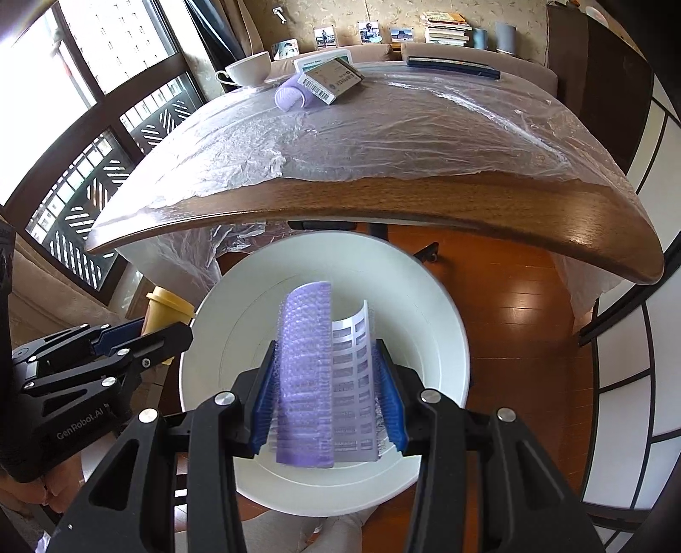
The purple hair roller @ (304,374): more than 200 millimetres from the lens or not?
no
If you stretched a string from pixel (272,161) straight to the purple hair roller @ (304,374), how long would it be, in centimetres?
About 18.2 centimetres, straight-line.
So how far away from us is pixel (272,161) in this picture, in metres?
It's roughly 0.202 metres from the lens.
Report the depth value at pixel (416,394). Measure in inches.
About 3.0 inches.
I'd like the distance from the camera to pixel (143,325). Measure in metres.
Looks like 0.133 metres.
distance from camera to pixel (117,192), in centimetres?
Around 30.7 centimetres.
